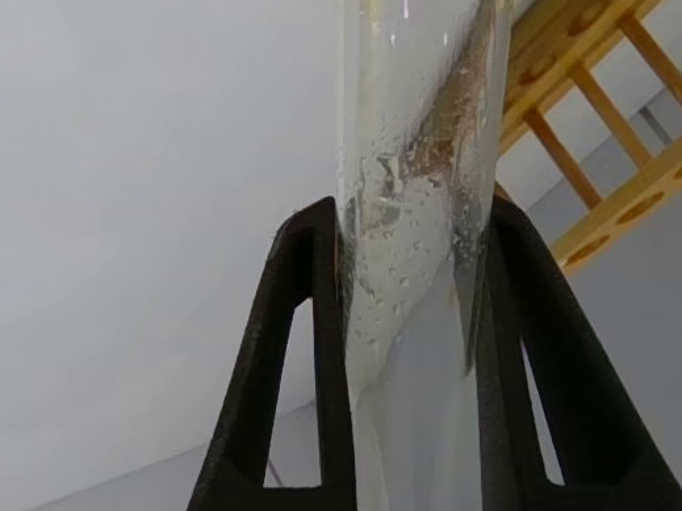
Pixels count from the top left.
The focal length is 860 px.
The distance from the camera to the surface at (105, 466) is 624 mm.
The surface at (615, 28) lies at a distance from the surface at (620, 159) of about 203 mm.
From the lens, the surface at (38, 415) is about 451 mm away.
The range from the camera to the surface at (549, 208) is 592 mm.
